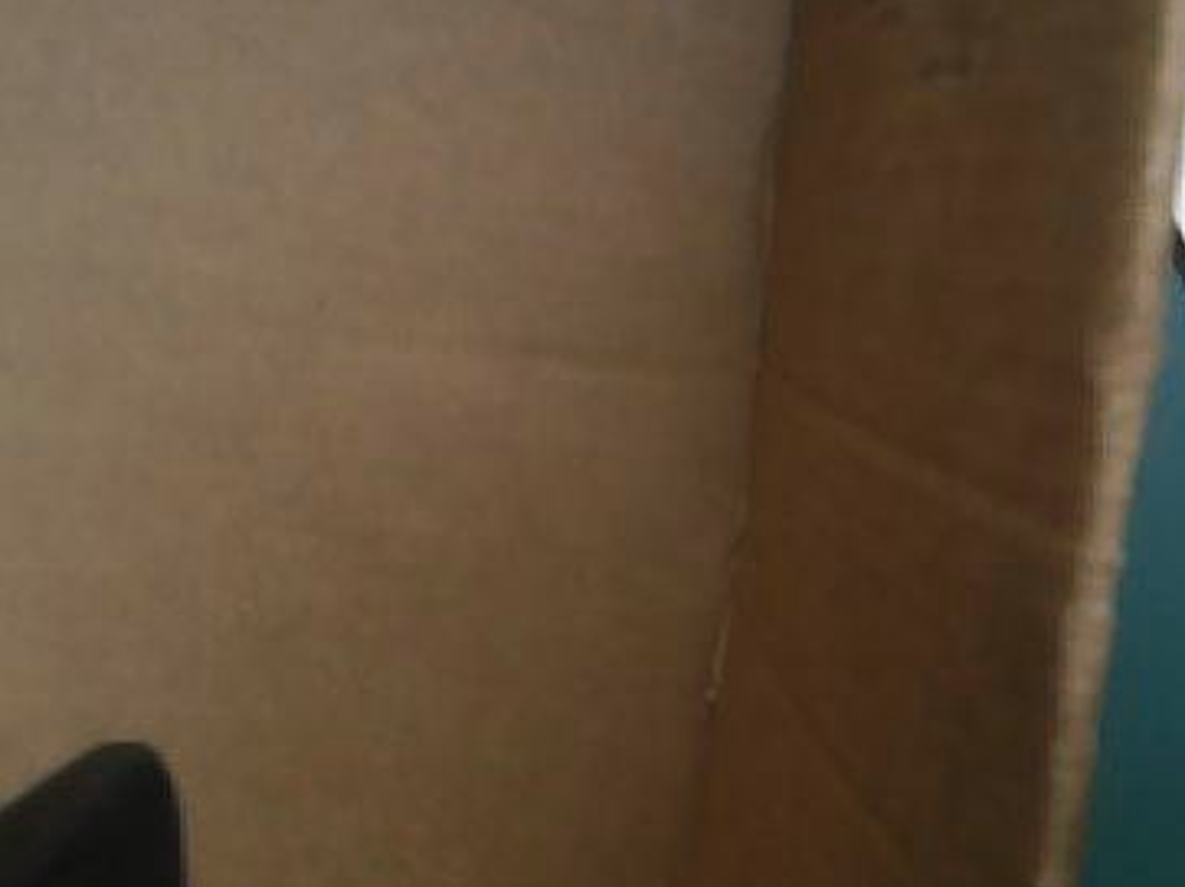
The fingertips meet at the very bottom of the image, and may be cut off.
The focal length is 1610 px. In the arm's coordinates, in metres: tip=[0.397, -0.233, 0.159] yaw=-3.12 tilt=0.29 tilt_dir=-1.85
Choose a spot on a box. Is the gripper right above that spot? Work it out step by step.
Box: pixel (463, 230)
Where the gripper would land: (625, 634)
Error right in the image ≈ -0.021 m
Error up in the image ≈ 0.050 m
Image right, in the arm's axes = (cos(yaw), sin(yaw)) = (cos(-3.12), sin(-3.12)) = (-1.000, -0.022)
Image up, in the arm's axes = (-sin(yaw), cos(yaw)) = (0.022, -1.000)
Move = error right * image right + error up * image up = -0.021 * (-1.000, -0.022) + 0.050 * (0.022, -1.000) = (0.022, -0.050) m
Target = tip + move = (0.397, -0.233) + (0.022, -0.050) = (0.419, -0.283) m
Length of the move = sqrt(0.022^2 + (-0.050)^2) = 0.055 m
Lined up (within 0.02 m)? 0.055 >= 0.02, so no
